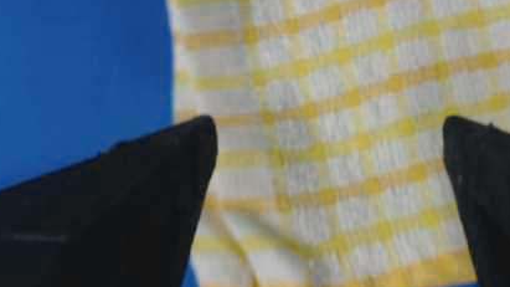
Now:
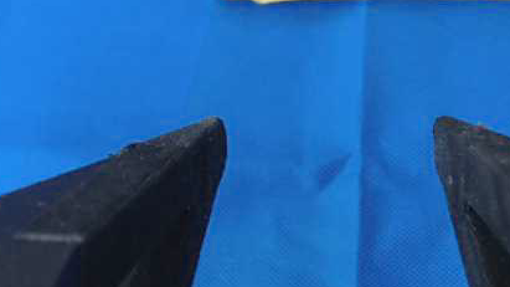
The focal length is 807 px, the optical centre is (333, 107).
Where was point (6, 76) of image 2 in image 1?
out of view
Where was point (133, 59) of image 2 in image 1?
out of view
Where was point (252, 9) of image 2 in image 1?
out of view
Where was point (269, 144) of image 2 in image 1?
out of view
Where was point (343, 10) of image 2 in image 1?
out of view
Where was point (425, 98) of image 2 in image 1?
out of view
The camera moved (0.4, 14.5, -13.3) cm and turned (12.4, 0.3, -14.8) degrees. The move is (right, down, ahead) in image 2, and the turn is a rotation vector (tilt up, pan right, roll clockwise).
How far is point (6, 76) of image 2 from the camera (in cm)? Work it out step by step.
Match in image 1: out of view, so can't triangulate
Depth ≈ 34.8 cm
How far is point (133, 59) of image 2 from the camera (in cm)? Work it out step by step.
Match in image 1: out of view, so can't triangulate
Depth ≈ 33.9 cm
